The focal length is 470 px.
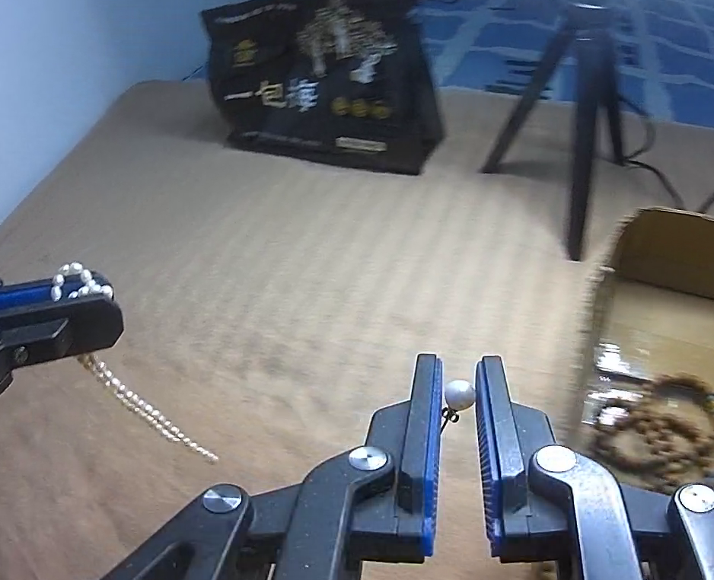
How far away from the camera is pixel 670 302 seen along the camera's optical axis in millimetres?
258

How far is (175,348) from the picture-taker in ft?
1.061

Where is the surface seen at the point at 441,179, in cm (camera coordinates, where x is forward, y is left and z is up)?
(39.1, -7.1, 9.5)

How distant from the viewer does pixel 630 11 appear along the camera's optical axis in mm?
674

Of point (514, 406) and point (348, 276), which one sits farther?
point (348, 276)

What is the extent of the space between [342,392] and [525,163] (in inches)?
10.26

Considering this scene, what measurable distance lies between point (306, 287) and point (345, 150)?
149 millimetres

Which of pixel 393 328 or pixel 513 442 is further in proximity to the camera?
pixel 393 328

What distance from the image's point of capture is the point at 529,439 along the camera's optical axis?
0.288ft

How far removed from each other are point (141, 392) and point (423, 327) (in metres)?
0.204

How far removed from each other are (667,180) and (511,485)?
0.387 m

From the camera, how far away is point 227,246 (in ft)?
1.259

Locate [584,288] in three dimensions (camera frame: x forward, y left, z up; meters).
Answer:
(0.292, -0.154, -0.001)

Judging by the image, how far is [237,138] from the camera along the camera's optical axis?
1.588ft

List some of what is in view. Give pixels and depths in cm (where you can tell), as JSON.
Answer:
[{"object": "necklace strand", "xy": [142, 406]}, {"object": "single pearl earring", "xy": [458, 392], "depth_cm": 12.6}, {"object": "cable", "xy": [713, 196]}]

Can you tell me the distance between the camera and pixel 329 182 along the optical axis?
16.40 inches

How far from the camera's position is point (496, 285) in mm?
308

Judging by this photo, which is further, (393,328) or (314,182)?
(314,182)
